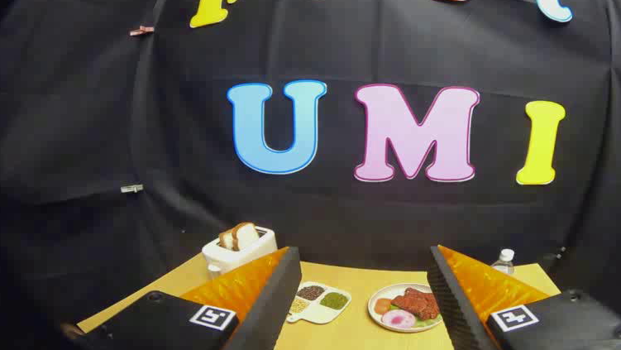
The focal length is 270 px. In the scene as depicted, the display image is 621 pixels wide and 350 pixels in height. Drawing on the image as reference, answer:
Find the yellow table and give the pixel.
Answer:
(348,348)

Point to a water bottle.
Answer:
(503, 262)

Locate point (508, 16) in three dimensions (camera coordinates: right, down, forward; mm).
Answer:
(598, -567, 536)

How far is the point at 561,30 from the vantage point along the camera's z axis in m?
0.473

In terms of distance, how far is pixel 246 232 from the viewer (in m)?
0.726

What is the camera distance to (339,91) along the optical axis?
2.510 feet

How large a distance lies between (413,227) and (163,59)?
1.229 meters

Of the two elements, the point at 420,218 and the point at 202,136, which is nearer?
the point at 420,218

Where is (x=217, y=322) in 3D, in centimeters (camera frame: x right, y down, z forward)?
(-3.4, 5.6, 7.4)

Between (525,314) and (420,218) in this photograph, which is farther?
(420,218)

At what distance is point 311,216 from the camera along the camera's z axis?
2.937 feet

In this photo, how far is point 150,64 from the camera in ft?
3.150

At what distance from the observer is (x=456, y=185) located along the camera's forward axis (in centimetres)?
72.9

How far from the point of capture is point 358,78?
0.738 metres

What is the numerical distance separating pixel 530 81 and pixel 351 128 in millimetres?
596

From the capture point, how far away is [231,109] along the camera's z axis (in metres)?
0.889

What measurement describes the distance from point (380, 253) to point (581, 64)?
1.038 m

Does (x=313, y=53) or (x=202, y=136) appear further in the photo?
(x=202, y=136)

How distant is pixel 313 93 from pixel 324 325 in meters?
0.730
